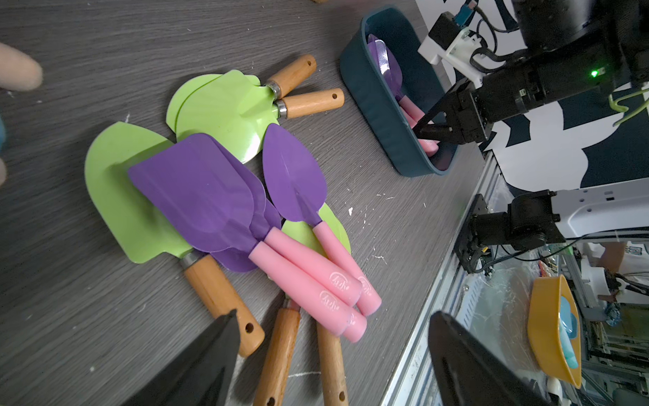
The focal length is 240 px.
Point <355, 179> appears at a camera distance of 12.9 in.
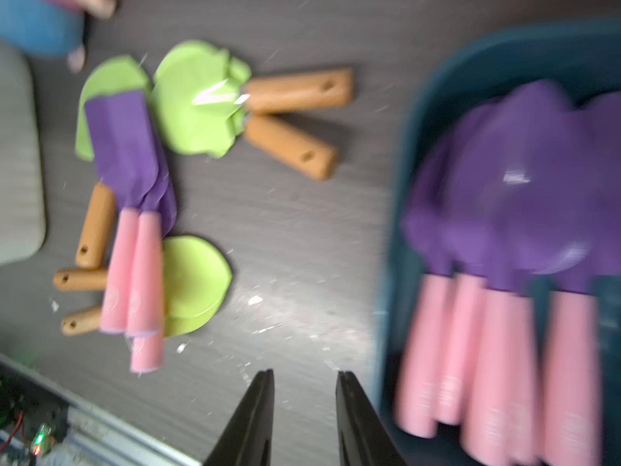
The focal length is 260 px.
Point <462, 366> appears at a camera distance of 7.0 in.
